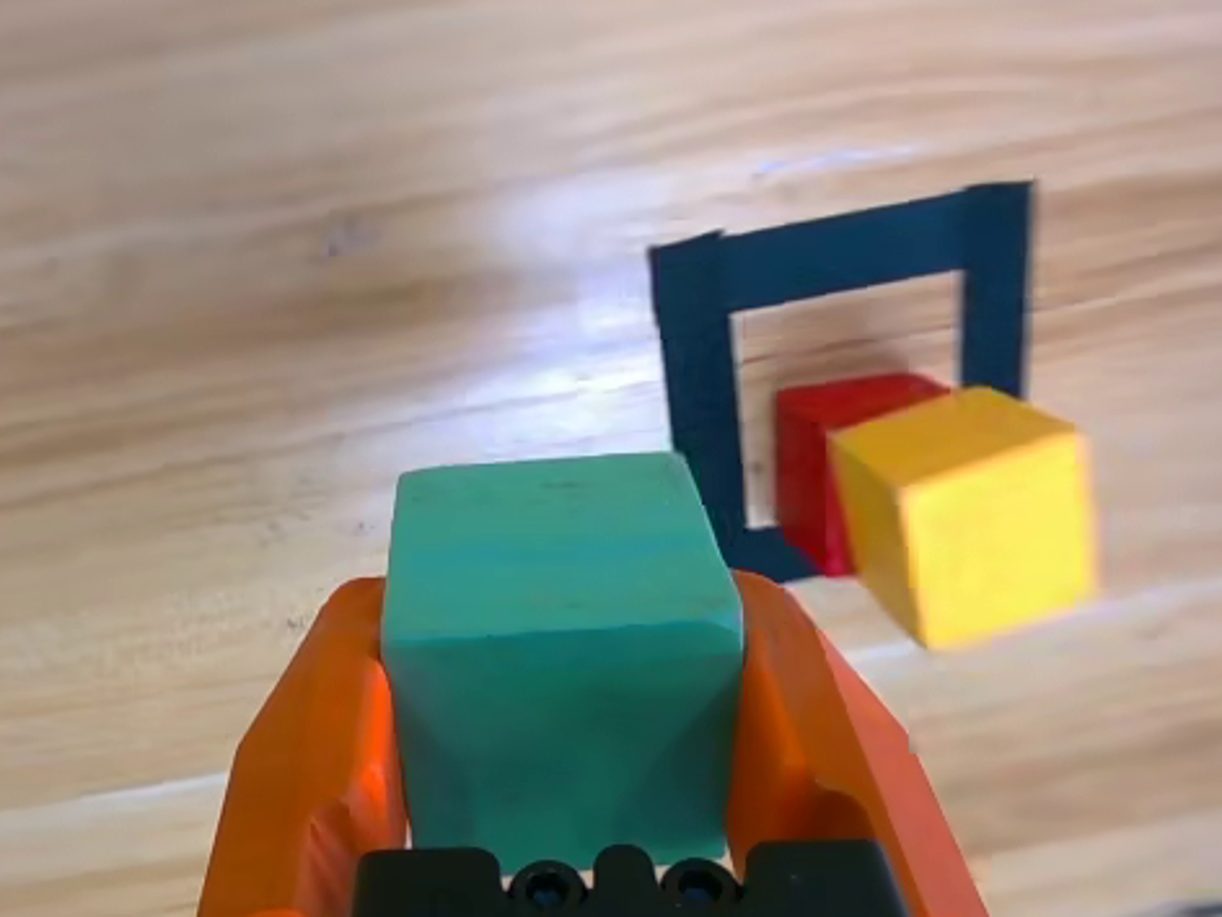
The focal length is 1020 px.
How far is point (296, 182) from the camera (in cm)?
24.6
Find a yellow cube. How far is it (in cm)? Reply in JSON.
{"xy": [969, 514], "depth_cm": 20.7}
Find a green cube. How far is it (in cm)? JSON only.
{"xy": [563, 638], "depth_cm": 11.1}
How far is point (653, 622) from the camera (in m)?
0.111
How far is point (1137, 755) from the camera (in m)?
0.338
